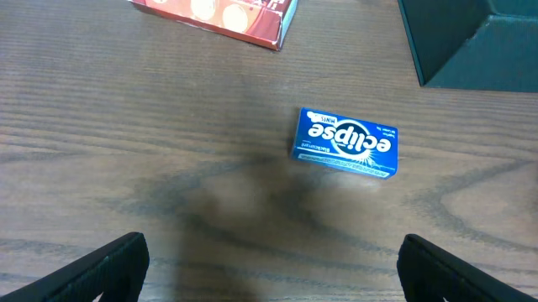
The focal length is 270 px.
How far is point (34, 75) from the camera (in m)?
0.225
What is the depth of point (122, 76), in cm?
23.1
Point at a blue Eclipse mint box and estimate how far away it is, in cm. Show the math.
Position in the image: (345, 143)
Endpoints: (296, 132), (397, 154)
Size in pixels = √((397 − 296)² + (154 − 132)²) = 103 px
True size ≈ 7.5 cm
Distance = focal length × true size / size in pixels = 270 × 7.5 / 103 = 19.7 cm
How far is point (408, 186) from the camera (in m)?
0.213
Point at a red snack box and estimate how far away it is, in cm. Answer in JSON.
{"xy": [227, 15], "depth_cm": 22.9}
